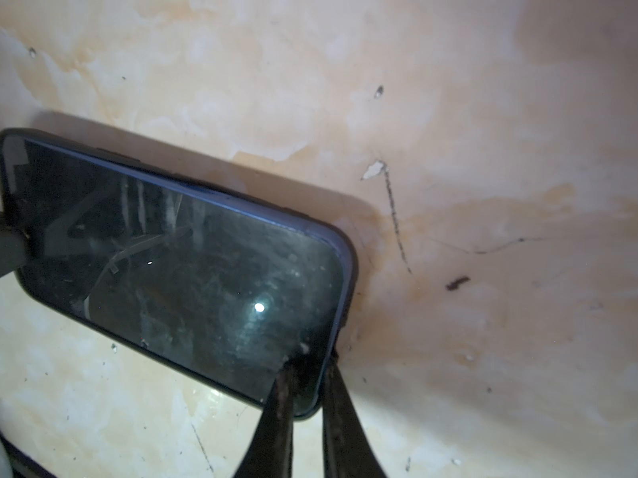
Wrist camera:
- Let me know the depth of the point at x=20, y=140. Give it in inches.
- 4 inches.
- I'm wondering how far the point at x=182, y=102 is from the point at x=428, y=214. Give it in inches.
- 4 inches.
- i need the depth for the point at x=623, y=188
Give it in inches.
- 3 inches.
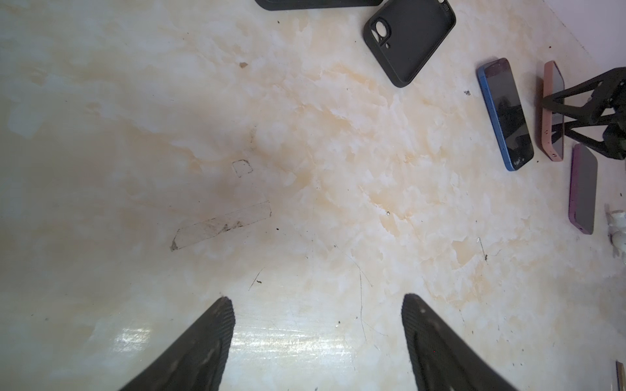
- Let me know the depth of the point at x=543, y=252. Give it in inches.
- 13 inches.
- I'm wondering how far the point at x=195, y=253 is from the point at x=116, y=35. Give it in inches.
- 6 inches.
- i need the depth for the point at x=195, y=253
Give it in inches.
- 6 inches.
